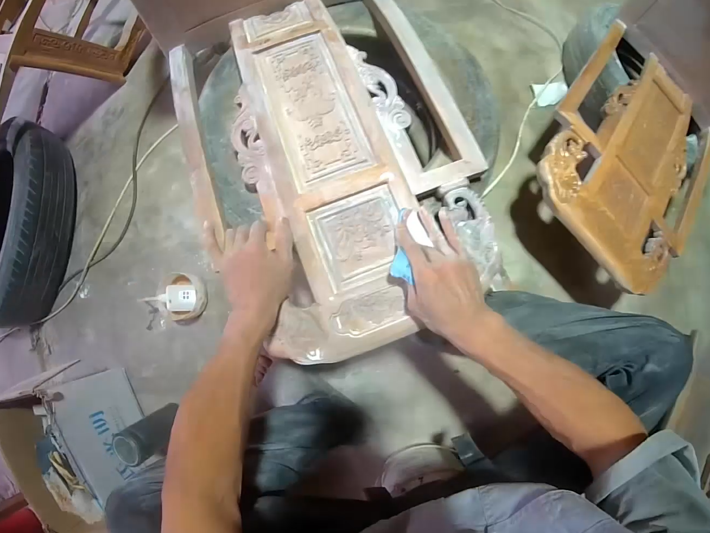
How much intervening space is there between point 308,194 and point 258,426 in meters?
0.339

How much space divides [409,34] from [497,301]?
476mm

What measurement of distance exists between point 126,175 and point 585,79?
1070 mm

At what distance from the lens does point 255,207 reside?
47.2cm

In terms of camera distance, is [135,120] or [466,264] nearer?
[466,264]

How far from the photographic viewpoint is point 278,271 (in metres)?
0.413

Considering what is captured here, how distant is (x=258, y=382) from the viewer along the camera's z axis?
1.926 ft

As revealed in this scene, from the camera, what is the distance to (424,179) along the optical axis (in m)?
0.451

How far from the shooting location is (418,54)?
45.5 centimetres

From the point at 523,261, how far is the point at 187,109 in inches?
27.83

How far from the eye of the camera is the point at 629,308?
59.7 cm

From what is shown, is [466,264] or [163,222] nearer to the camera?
[466,264]

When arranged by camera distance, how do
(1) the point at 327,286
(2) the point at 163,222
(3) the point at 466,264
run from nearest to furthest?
(3) the point at 466,264 < (1) the point at 327,286 < (2) the point at 163,222

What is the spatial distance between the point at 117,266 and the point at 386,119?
0.659 meters

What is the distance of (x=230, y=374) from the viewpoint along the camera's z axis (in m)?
0.308

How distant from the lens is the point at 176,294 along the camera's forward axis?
59.1cm

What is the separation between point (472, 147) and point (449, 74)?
0.550ft

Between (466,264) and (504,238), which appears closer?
(466,264)

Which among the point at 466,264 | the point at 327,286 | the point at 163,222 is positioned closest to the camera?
the point at 466,264

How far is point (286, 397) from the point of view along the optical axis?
1.826 feet

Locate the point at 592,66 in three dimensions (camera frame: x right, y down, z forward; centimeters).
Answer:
(51.1, -42.6, 48.3)

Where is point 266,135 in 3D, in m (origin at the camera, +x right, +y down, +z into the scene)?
(-0.132, -0.191, 0.452)

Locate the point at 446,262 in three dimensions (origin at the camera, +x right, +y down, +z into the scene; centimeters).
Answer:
(10.7, -0.4, 38.1)
